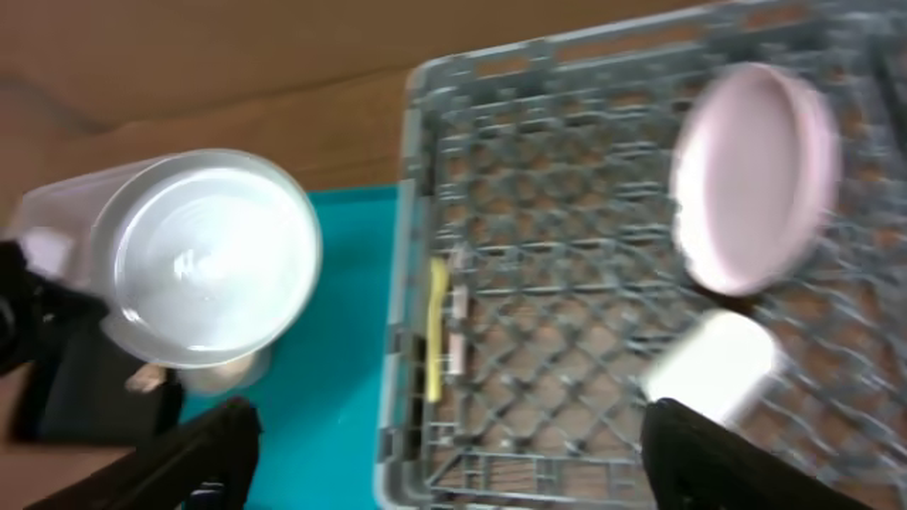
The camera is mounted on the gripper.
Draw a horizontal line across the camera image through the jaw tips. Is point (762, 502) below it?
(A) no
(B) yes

(B)

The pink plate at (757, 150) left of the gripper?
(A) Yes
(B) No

(B)

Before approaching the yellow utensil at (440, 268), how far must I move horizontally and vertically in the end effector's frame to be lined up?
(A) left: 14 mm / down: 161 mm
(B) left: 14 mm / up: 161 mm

(A)

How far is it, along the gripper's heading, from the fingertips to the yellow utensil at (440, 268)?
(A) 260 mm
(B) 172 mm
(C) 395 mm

(C)

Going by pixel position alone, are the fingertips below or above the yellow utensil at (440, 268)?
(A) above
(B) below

(B)

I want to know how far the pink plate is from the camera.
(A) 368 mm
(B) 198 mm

(A)

